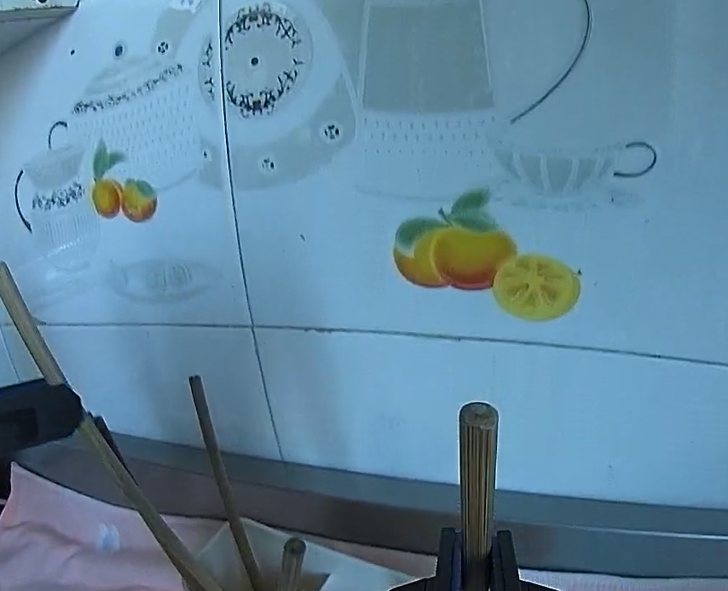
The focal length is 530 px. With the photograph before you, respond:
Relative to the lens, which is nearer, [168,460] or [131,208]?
[131,208]

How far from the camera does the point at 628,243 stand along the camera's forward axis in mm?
239

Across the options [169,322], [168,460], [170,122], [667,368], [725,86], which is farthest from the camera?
[168,460]

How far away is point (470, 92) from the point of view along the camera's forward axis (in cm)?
24.2

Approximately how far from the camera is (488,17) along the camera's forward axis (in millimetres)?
225

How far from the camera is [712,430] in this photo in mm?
252

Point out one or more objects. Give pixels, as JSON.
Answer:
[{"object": "chopstick", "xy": [478, 484]}]

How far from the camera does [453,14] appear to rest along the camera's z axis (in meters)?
0.230

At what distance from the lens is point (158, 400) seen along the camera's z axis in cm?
39.9

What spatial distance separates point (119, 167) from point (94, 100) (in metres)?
0.056

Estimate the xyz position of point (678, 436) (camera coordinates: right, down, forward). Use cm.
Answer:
(18.5, 7.8, 26.2)

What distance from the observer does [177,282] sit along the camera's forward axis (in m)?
0.344

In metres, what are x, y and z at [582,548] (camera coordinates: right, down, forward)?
(0.137, 0.159, 0.283)

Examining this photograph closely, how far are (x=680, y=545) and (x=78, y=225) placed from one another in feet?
1.573

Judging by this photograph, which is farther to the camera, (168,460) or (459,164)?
(168,460)

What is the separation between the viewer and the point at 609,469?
286 millimetres

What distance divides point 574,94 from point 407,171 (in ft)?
0.302

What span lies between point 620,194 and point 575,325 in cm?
7.6
